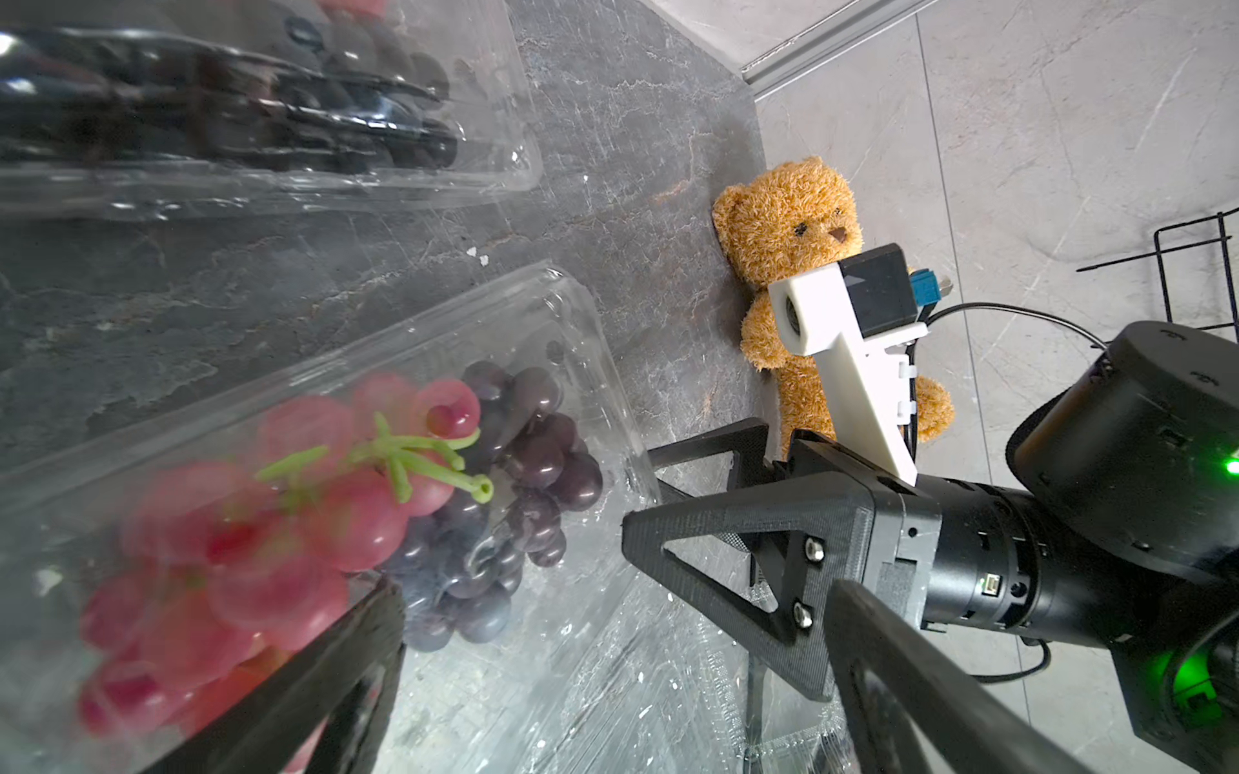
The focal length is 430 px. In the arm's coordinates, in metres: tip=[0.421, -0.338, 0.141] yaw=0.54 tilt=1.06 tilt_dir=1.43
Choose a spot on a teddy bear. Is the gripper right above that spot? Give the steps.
Teddy bear: pixel (785, 221)
Where the gripper would land: (389, 564)
Error right in the picture ≈ 0.279 m
Error up in the picture ≈ 0.250 m
Picture right, in the arm's axes = (cos(yaw), sin(yaw)) = (cos(0.54), sin(0.54)) = (0.858, 0.514)
Picture up, in the arm's axes = (-sin(yaw), cos(yaw)) = (-0.514, 0.858)
Move = error right * picture right + error up * picture up = 0.279 * (0.858, 0.514) + 0.250 * (-0.514, 0.858) = (0.111, 0.358) m
Goal = tip + move = (0.421, -0.338) + (0.111, 0.358) = (0.532, 0.020) m
Length of the move = sqrt(0.111^2 + 0.358^2) = 0.375 m
Lined up (within 0.02 m)? 0.375 >= 0.02, so no
